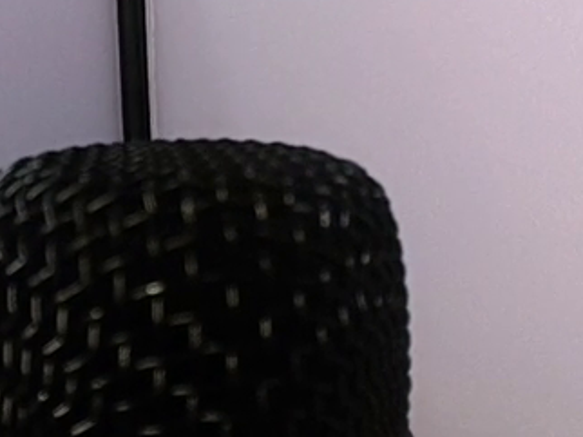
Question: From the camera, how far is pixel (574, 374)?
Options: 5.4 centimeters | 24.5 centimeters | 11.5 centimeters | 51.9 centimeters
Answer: 51.9 centimeters

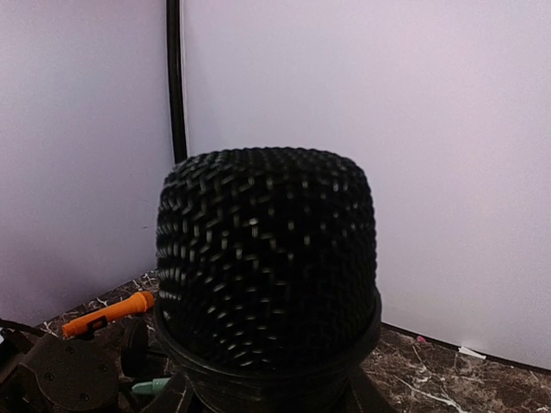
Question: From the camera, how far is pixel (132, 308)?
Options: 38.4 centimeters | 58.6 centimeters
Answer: 58.6 centimeters

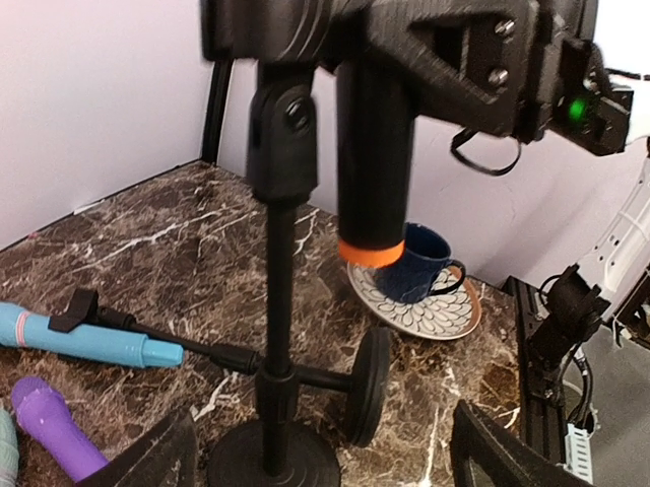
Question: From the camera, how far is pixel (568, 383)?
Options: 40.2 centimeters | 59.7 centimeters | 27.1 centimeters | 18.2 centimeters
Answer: 40.2 centimeters

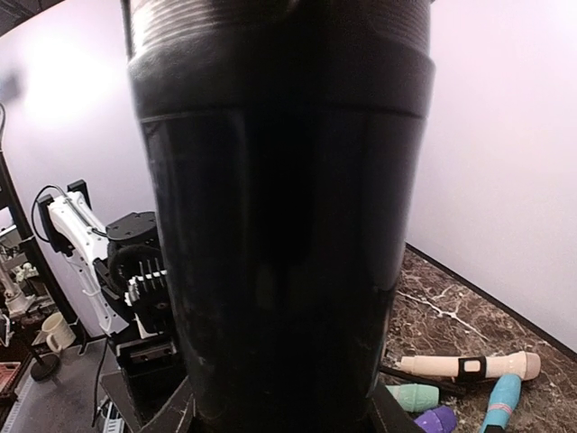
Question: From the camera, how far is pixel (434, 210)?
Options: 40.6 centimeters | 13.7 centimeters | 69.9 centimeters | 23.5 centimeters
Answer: 69.9 centimeters

